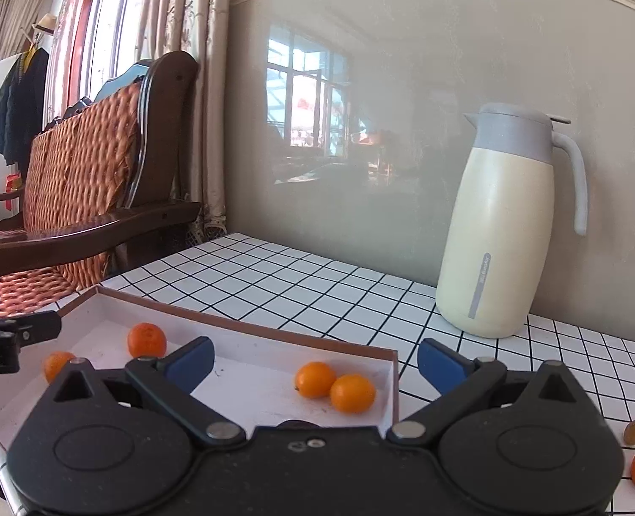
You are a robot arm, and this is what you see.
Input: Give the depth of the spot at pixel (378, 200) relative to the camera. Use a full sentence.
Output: The spot at pixel (378, 200) appears at a camera distance of 21 inches.
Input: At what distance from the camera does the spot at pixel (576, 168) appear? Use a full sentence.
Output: From where the picture was taken, the spot at pixel (576, 168) is about 10 inches away.
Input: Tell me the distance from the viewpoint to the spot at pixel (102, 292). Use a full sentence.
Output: The distance between the lens and the spot at pixel (102, 292) is 12 inches.
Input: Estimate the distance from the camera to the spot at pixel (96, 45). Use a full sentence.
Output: The spot at pixel (96, 45) lies at roughly 50 inches from the camera.
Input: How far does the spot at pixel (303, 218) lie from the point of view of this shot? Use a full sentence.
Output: The estimated depth of the spot at pixel (303, 218) from the camera is 24 inches.
